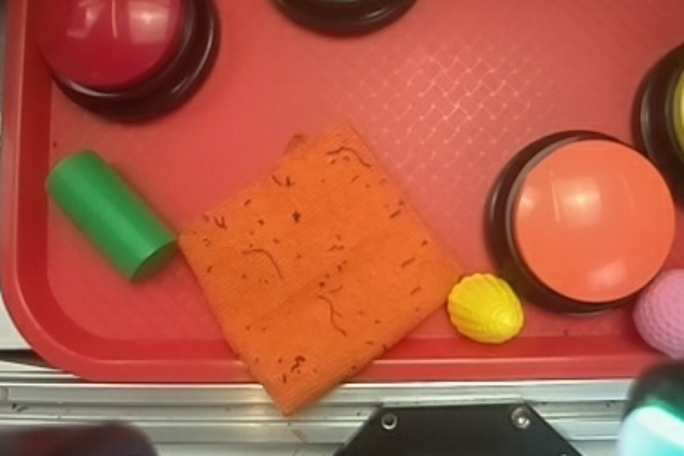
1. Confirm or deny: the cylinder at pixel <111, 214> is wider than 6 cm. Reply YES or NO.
NO
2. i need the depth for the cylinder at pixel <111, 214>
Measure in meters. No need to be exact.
0.26 m
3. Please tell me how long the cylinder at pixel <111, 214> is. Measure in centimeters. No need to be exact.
6 cm
